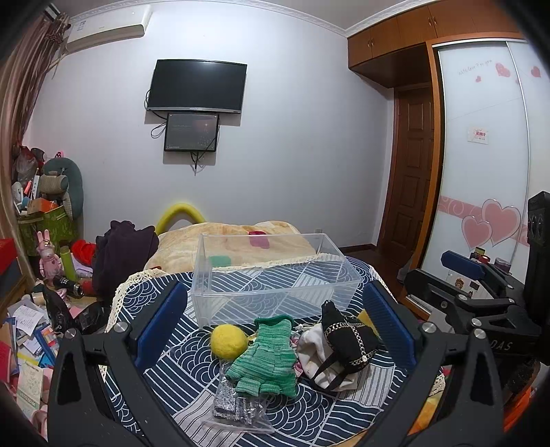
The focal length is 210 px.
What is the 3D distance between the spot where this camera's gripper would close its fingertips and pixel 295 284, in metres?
0.274

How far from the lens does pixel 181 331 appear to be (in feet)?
0.851

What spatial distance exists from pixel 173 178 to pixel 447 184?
1946 mm

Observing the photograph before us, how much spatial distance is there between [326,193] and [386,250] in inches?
40.22

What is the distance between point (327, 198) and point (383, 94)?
4.902ft

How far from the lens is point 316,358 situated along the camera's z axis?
0.221m

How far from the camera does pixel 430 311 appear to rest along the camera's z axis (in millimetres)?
1074

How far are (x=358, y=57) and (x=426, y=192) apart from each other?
1508mm

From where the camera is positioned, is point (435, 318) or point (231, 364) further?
point (435, 318)

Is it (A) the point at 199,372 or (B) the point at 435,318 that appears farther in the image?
(B) the point at 435,318

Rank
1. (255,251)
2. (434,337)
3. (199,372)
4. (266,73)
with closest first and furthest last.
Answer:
(434,337), (199,372), (255,251), (266,73)

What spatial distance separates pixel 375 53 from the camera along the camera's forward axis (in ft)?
4.222

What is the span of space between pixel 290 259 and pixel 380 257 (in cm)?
215.3

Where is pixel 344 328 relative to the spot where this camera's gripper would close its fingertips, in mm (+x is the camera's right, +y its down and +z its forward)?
(78, 86, 80)

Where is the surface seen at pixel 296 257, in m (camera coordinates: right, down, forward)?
(0.046, 0.076, 0.450)

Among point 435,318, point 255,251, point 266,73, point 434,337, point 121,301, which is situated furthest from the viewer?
point 266,73

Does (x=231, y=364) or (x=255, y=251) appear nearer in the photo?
(x=231, y=364)

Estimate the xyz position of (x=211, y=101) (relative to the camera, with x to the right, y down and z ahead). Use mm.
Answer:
(-474, -897, 1330)

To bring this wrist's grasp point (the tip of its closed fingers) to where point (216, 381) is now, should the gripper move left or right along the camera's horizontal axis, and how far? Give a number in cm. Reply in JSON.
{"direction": "left", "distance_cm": 7.3}

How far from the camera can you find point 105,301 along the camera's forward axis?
564 mm

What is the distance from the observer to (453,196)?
97.2 cm

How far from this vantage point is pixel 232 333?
0.236 meters

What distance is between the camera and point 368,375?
21.6 cm

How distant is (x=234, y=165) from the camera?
63.38 inches

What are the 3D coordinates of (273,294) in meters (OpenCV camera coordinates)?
(-0.002, 0.096, 0.270)

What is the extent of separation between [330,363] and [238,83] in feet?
5.659

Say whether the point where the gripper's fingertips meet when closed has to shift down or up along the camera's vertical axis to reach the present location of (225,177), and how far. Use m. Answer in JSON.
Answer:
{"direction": "up", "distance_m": 0.386}
